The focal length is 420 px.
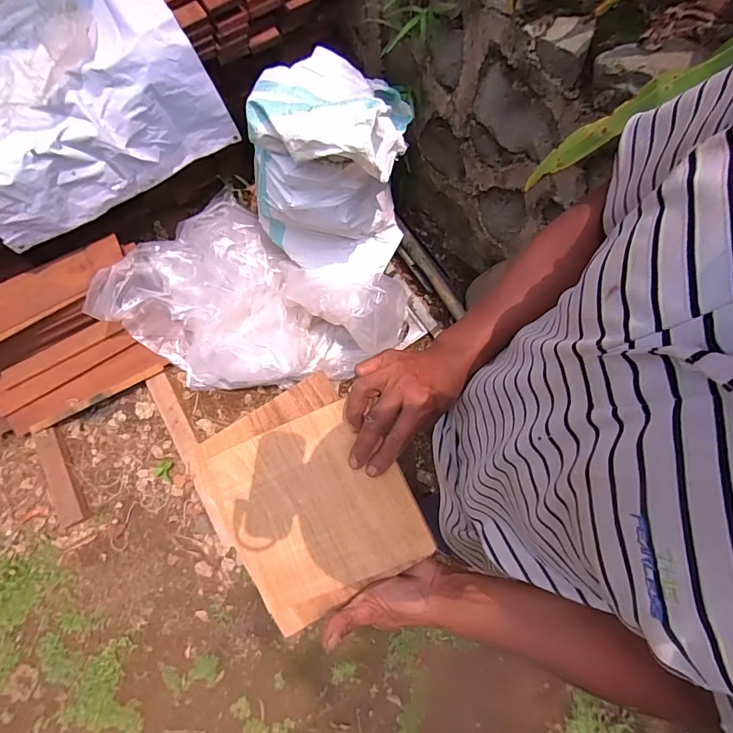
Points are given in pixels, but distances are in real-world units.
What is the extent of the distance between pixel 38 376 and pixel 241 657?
105.7 centimetres

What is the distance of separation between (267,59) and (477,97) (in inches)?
22.30

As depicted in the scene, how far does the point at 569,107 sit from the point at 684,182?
748 millimetres

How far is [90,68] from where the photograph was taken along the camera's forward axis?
3.146 ft

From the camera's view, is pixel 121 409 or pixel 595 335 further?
pixel 121 409

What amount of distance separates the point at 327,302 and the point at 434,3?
29.18 inches

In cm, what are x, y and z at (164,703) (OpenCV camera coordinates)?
(-57.9, 96.7, 121.4)

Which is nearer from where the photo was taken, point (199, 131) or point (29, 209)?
point (29, 209)

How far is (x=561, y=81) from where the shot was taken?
0.797m

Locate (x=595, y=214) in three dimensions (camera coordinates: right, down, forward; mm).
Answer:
(224, -149, 412)

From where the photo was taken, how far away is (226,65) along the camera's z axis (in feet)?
3.558

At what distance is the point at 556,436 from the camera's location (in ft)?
0.915

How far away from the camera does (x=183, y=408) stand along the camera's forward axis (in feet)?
4.551

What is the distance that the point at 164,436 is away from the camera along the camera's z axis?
1.383 meters

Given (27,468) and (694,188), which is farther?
(27,468)

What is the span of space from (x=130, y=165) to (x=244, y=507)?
1.095 metres

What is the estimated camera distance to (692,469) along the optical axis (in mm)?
193

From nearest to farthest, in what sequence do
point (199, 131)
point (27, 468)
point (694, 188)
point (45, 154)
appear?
point (694, 188)
point (45, 154)
point (199, 131)
point (27, 468)

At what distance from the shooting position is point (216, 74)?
42.85 inches

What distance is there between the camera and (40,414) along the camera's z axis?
4.344 feet

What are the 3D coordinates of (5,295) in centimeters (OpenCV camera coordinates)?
(-102.4, -20.3, 119.8)

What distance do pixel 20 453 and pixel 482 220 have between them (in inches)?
63.24

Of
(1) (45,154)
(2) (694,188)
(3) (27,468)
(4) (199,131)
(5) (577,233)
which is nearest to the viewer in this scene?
(2) (694,188)
